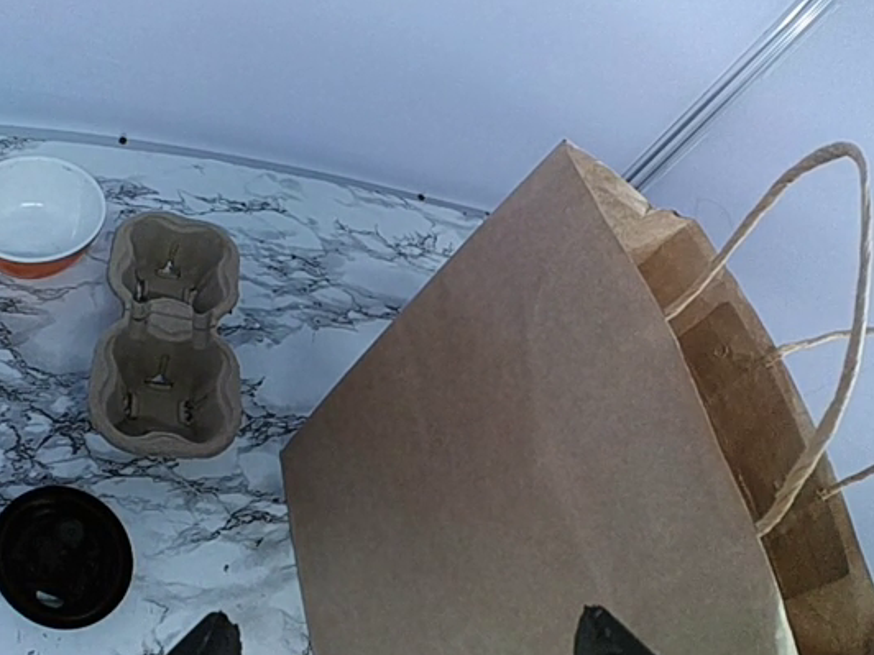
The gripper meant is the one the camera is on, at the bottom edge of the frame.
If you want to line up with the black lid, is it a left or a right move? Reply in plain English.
Left, that's it.
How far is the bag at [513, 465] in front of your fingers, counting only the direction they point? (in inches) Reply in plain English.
4.2 inches in the pointing direction.
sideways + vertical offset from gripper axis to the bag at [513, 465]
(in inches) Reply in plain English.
Shift 1.6 inches to the right and 1.5 inches down.
